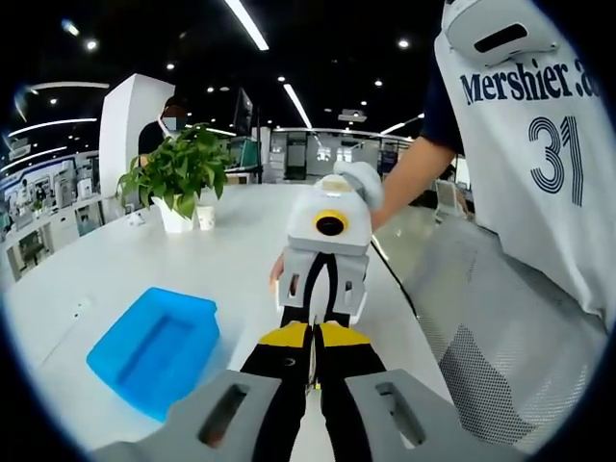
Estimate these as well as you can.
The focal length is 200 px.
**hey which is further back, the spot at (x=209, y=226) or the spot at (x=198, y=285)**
the spot at (x=209, y=226)

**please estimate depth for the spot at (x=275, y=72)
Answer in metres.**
2.856 m

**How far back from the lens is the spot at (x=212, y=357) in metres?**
0.190 m

